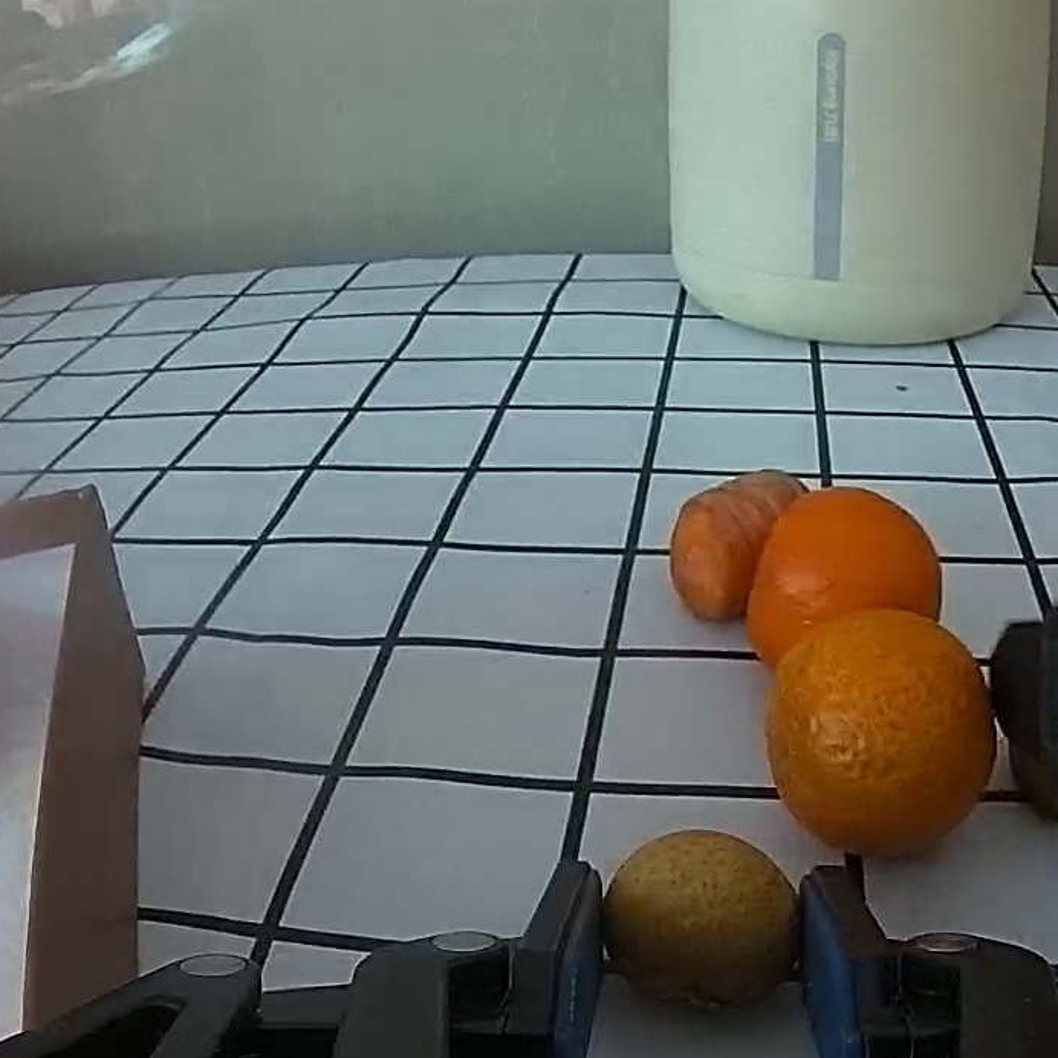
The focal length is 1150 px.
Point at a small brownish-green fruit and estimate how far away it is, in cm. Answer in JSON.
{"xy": [701, 918], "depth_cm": 13.4}
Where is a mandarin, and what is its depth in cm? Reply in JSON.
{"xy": [843, 569], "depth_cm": 19.9}
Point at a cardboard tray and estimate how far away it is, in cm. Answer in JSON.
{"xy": [86, 726], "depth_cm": 15.9}
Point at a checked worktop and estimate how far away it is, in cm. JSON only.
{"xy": [430, 543], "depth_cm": 27.0}
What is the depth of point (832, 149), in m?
0.329
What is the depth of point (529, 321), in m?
0.395
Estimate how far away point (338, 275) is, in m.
0.451
